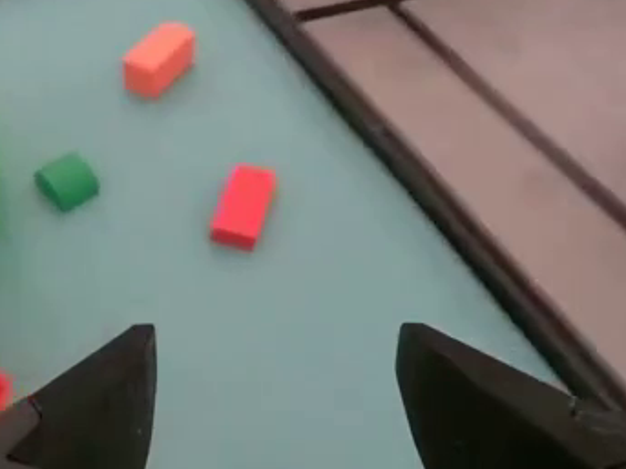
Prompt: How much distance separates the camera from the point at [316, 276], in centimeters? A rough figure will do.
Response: 37 cm

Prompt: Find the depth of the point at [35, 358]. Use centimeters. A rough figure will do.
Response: 31 cm

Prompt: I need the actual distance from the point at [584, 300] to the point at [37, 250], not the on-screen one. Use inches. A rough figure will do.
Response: 56 in

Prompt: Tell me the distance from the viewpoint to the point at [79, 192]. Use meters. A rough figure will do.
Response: 0.37 m

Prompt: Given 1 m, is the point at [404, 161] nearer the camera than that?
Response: yes

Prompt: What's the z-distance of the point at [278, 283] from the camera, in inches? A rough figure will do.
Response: 14 in

